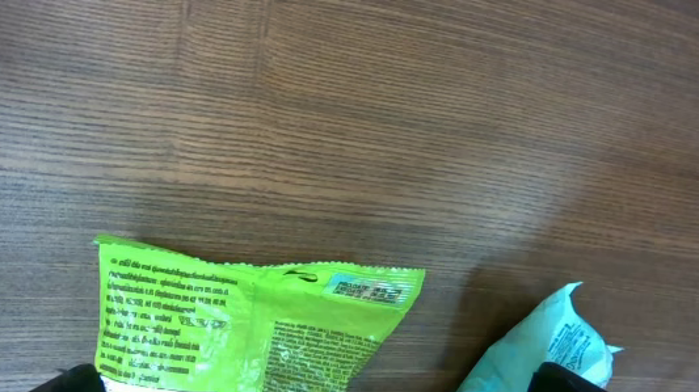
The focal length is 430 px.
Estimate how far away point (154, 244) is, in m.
0.198
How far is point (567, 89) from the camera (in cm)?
25.1
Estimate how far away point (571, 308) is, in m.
0.214
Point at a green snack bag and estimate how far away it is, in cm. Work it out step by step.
Position in the image: (238, 342)
Opposite edges: (97, 352), (371, 355)
Apparent size = sqrt((371 - 97)**2 + (355 - 352)**2) = 274 px
Physical size ~ 11.9 cm
Distance = focal length * physical size / apparent size = 430 * 11.9 / 274 = 18.7 cm
